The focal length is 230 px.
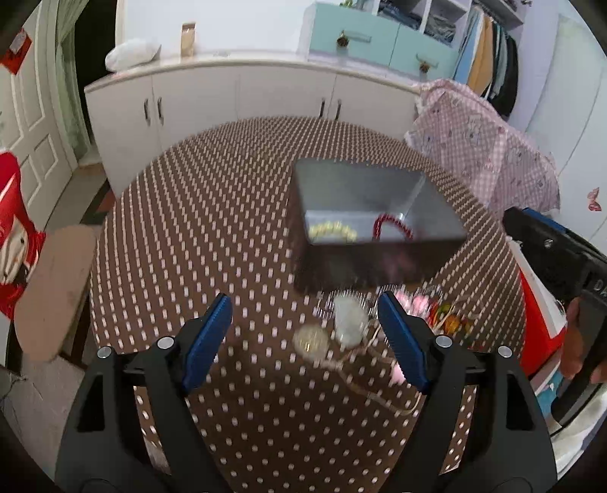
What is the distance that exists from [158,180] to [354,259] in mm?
252

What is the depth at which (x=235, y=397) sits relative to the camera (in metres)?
0.121

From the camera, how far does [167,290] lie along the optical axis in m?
0.163

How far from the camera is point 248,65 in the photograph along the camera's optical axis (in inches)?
27.08

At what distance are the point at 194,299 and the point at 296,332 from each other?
82mm

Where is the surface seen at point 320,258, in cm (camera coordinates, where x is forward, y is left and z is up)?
(15.1, -1.0, -1.5)

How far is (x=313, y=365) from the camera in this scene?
14.5 centimetres

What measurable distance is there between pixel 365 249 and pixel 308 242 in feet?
0.131

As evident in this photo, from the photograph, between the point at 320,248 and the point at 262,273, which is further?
the point at 262,273

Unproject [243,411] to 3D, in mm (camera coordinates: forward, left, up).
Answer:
(115, 39, -114)

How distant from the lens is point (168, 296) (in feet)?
0.523

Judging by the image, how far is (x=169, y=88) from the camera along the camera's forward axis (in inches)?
26.72

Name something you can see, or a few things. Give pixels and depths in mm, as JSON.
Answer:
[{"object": "table", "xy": [213, 227], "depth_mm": 214}, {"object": "gold-rimmed disc", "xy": [312, 339], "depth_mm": 157}, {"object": "pale round pendant", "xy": [349, 321], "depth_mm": 164}]

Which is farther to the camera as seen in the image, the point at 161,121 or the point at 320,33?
the point at 161,121

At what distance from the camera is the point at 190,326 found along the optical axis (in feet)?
0.267

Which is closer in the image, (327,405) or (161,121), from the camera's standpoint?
(327,405)

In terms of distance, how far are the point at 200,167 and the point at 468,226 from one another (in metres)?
0.381

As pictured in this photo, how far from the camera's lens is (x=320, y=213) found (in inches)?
9.64
